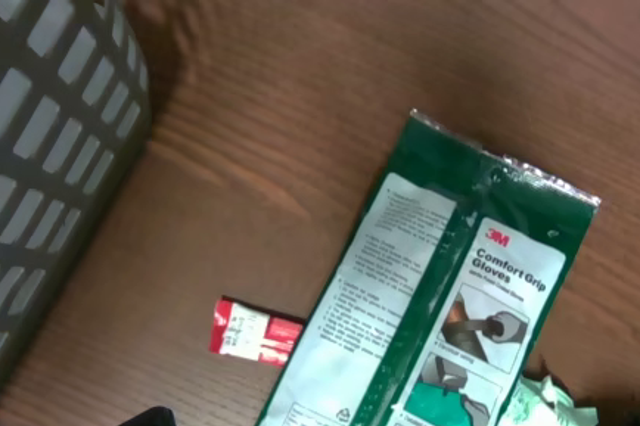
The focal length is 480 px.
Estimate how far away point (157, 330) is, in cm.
30.2
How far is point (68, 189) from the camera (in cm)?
23.5
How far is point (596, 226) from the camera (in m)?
0.348
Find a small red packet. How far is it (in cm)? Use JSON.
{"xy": [255, 336], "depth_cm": 30.3}
